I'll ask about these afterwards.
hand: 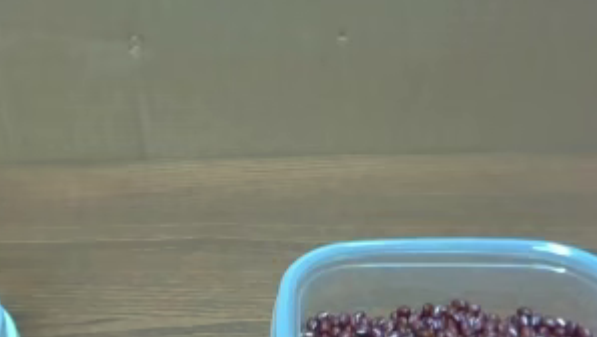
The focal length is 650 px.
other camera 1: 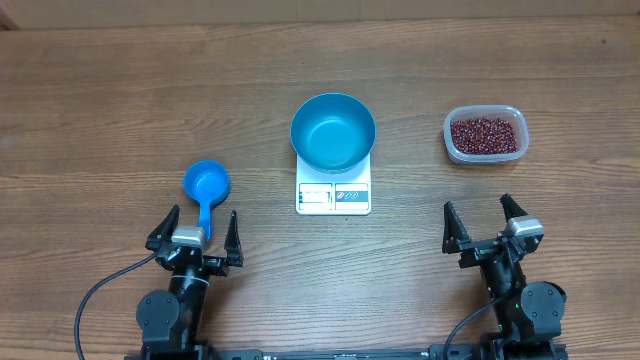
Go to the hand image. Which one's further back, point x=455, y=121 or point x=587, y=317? point x=455, y=121
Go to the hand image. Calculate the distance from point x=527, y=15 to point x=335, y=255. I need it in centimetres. 33.8 centimetres
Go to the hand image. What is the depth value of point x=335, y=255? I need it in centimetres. 34.4 centimetres
